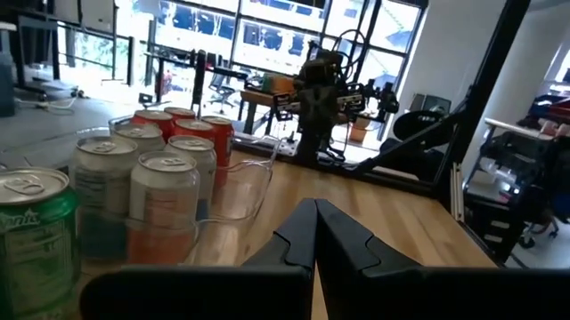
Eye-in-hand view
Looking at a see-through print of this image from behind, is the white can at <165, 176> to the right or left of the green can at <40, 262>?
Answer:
left
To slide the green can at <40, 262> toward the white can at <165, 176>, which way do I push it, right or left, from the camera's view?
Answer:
right
